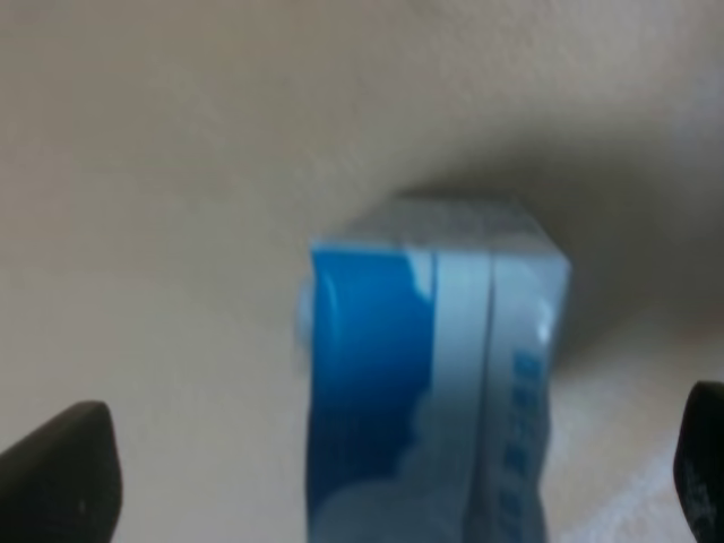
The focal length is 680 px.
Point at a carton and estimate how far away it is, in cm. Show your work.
Position in the image: (430, 385)
Edges: (311, 371), (548, 371)
Size in pixels = 548 − 311 = 237 px
Physical size ≈ 3.8 cm
Depth = focal length × physical size / size in pixels = 680 × 3.8 / 237 = 10.9 cm
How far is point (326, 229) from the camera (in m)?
0.21
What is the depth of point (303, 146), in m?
0.21
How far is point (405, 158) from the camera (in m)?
0.20
